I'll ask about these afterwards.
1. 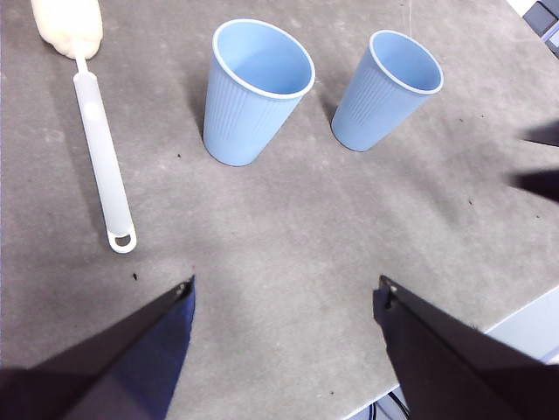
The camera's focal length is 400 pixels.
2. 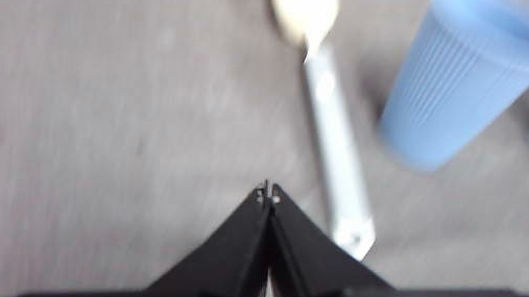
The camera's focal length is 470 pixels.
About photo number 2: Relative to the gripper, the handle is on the right.
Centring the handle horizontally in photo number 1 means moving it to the right.
